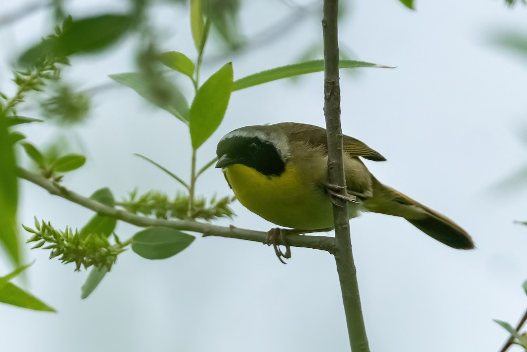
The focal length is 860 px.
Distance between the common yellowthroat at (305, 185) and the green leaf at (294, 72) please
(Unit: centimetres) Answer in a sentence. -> The 3D distance between the common yellowthroat at (305, 185) and the green leaf at (294, 72) comes to 11.2 cm.
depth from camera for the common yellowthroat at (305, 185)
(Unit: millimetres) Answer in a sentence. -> In this image, the depth of the common yellowthroat at (305, 185) is roughly 425 mm.
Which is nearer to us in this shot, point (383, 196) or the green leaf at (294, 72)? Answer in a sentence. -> Checking point (383, 196) against the green leaf at (294, 72), the one with less depth is the green leaf at (294, 72).
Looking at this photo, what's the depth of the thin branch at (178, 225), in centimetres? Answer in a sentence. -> The distance between the lens and the thin branch at (178, 225) is 32.1 cm.
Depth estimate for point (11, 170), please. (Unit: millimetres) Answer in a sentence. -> The z-distance from the camera to point (11, 170) is 218 mm.
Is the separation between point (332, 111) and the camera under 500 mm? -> Yep.
